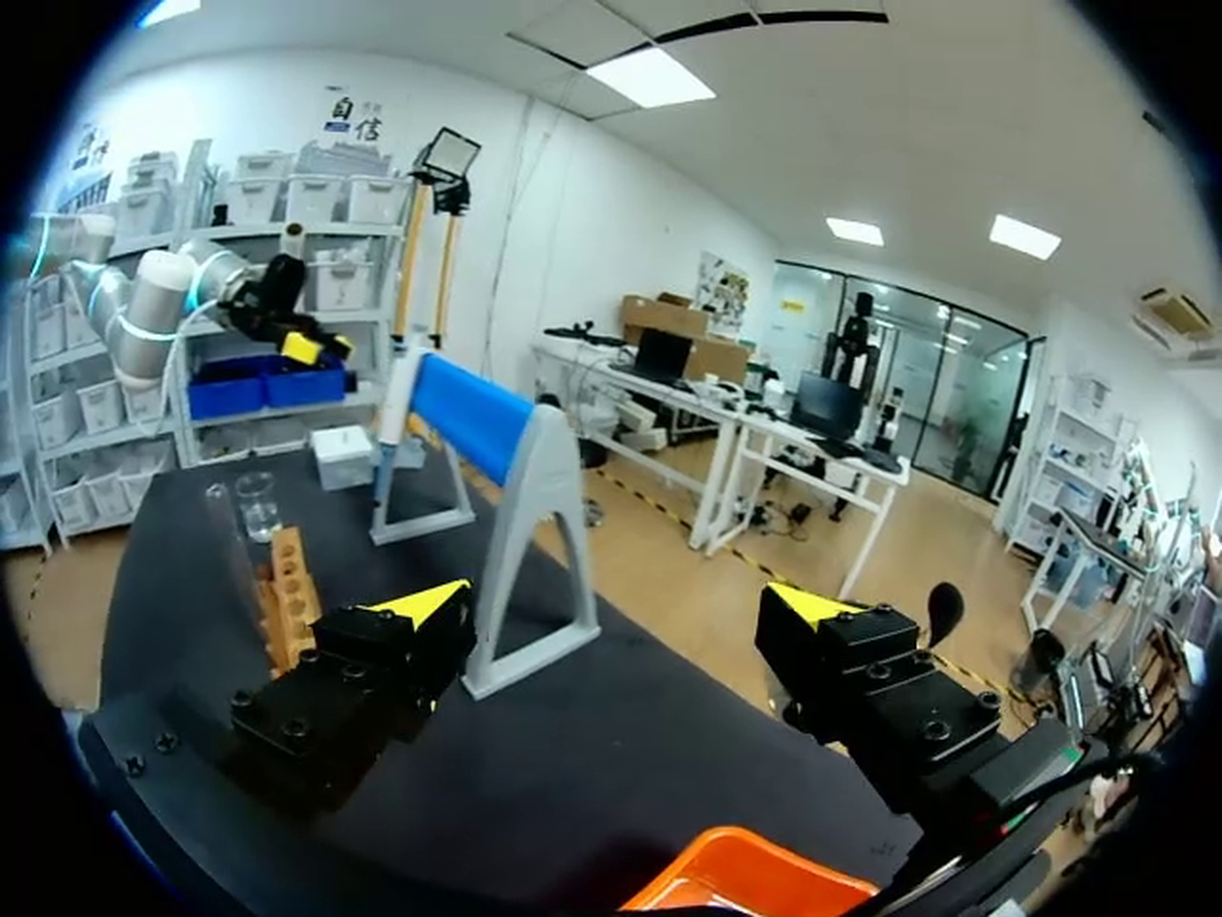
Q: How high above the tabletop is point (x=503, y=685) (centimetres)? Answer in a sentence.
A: Point (x=503, y=685) is 0.0 centimeters above the tabletop.
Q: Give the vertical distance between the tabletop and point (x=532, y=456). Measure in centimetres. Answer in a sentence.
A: Point (x=532, y=456) is 23.9 centimeters above the tabletop.
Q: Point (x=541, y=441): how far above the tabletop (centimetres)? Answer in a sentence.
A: Relative to the tabletop, the height of point (x=541, y=441) is 24.9 centimeters.
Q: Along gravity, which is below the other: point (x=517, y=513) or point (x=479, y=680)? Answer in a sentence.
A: Of point (x=517, y=513) and point (x=479, y=680), point (x=479, y=680) is lower.
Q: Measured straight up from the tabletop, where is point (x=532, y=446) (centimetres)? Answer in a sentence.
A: Measured up from the tabletop, point (x=532, y=446) is at 24.5 centimeters.
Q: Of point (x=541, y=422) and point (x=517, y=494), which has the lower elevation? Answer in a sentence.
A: The one that's lower is point (x=517, y=494).
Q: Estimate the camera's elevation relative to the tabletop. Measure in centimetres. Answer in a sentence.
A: The lens's height over the tabletop is 34.6 centimeters.
